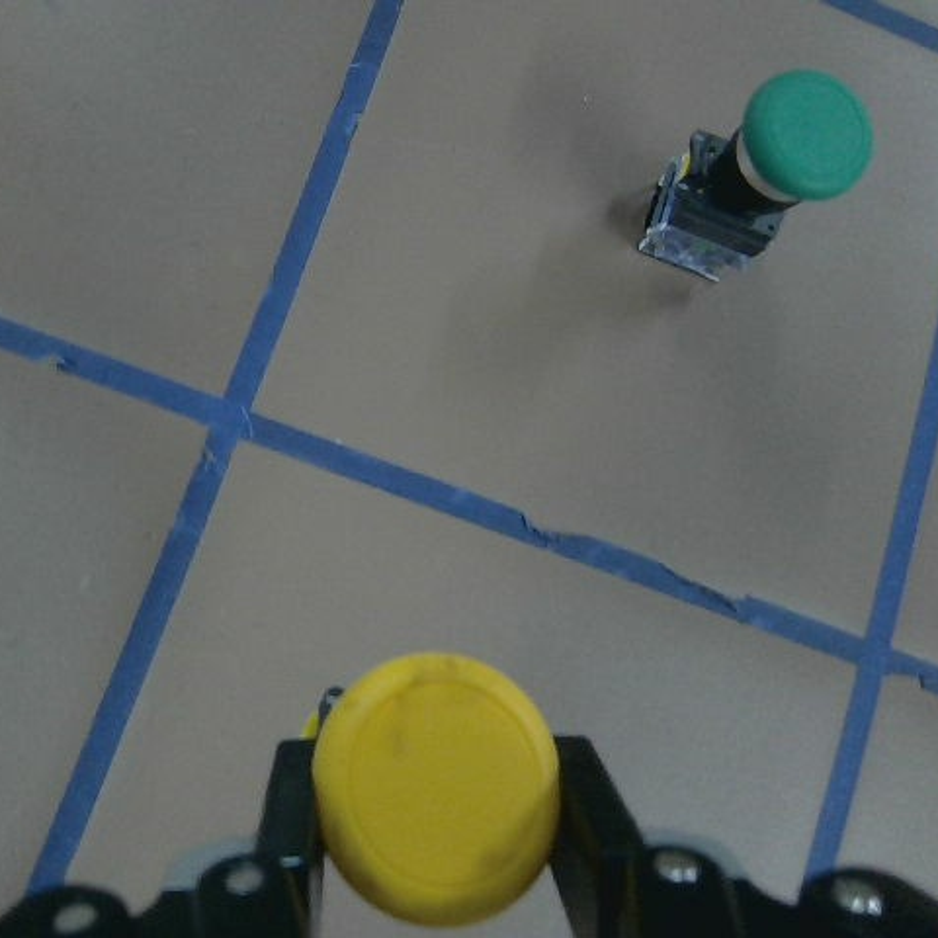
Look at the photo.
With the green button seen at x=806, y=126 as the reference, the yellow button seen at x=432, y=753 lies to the left in the picture.
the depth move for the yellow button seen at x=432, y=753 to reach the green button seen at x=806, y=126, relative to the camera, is farther
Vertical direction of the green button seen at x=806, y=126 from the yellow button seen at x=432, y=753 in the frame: up
